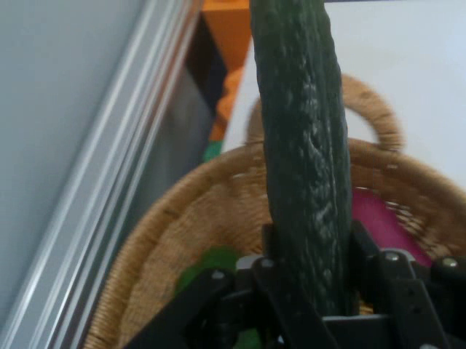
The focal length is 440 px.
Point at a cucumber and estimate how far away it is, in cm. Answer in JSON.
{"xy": [306, 152], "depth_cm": 15.1}
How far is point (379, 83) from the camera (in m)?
0.411
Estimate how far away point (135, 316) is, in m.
0.314
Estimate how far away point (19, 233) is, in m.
0.417
